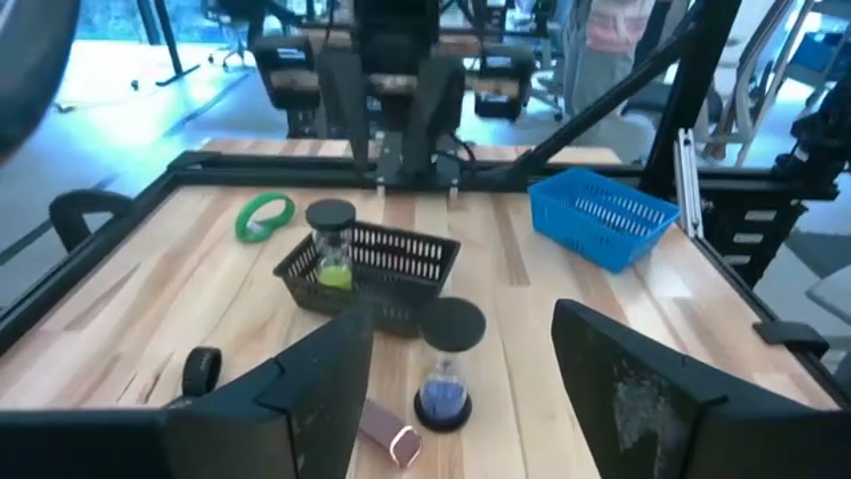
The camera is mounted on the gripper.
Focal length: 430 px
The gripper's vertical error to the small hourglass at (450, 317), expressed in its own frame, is 9 cm down.
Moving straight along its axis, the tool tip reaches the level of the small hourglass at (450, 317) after 16 cm.
